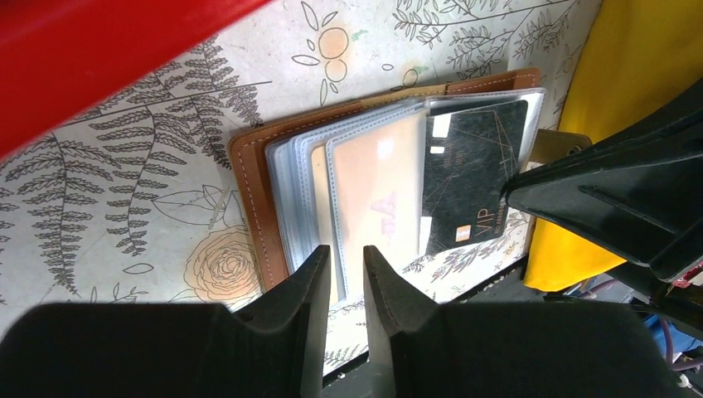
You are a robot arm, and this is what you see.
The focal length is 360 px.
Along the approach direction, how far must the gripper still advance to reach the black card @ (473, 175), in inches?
Approx. 1.8 in.
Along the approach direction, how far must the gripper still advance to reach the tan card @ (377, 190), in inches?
Approx. 1.0 in.
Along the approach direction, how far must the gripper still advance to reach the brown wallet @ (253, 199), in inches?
Approx. 0.3 in.
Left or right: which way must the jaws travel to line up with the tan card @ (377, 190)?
right
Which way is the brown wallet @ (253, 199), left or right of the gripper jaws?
Left, as far as I can tell.
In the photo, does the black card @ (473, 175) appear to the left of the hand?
No.
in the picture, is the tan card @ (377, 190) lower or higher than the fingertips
The tan card @ (377, 190) is higher in the picture.
